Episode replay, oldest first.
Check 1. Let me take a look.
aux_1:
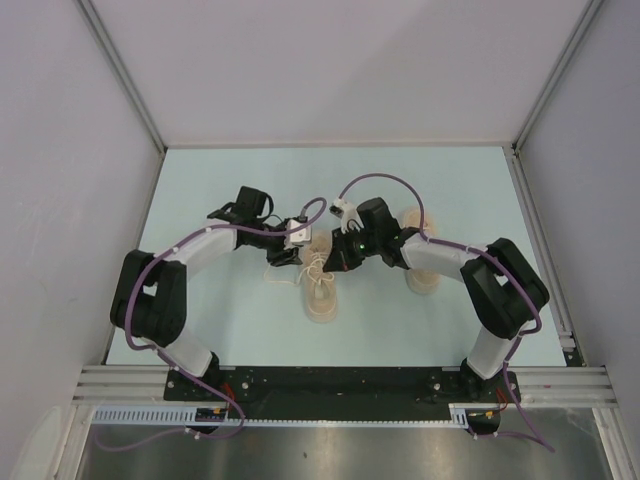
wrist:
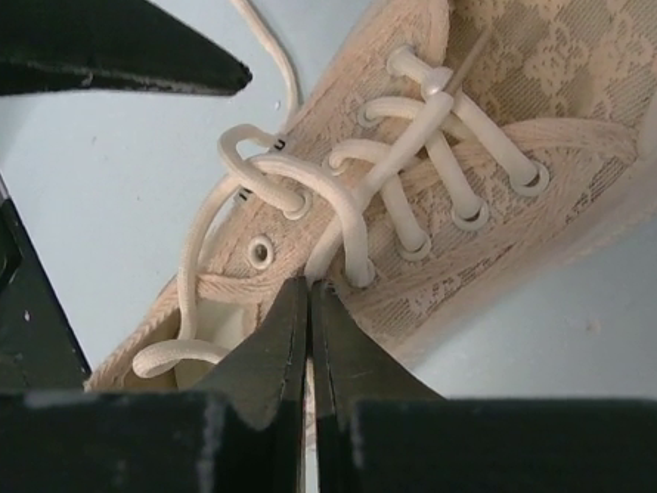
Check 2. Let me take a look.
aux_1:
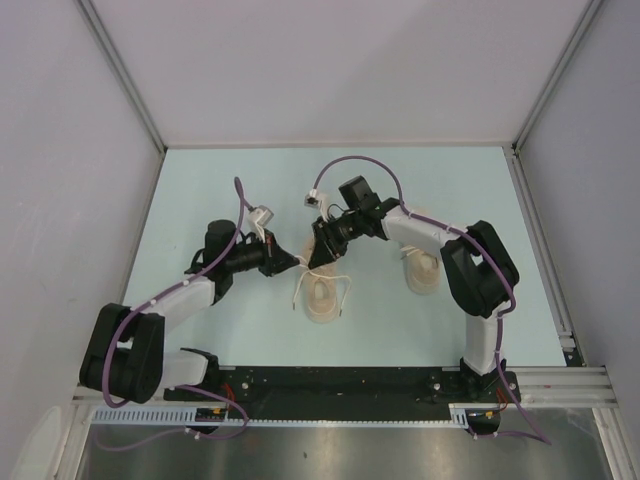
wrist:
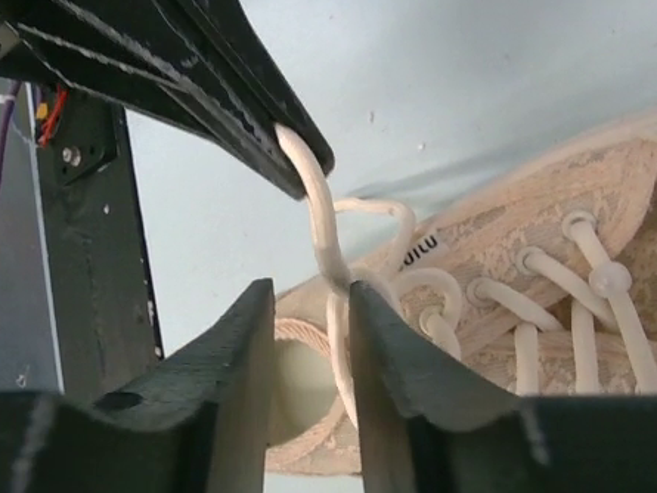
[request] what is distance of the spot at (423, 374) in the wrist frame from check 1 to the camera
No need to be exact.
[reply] 214 millimeters.
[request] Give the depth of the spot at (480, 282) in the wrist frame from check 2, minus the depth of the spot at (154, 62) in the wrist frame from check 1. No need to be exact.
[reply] 27 millimeters.
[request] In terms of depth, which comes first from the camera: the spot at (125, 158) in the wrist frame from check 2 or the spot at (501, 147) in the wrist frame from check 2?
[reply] The spot at (501, 147) in the wrist frame from check 2.
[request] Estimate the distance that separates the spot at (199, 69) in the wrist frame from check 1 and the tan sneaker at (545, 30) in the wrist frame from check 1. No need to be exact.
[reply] 89 millimeters.
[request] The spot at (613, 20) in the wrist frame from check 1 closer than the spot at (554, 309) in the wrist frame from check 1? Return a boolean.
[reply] True
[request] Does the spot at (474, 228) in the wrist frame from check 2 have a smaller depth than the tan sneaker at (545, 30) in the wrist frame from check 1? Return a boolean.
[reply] False
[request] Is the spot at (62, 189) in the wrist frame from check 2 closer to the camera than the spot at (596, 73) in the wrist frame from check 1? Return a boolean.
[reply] False
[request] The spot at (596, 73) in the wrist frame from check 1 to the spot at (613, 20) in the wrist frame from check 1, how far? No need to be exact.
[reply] 12 millimeters.
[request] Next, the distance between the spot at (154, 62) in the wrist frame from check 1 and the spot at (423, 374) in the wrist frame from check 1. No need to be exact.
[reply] 141 millimeters.
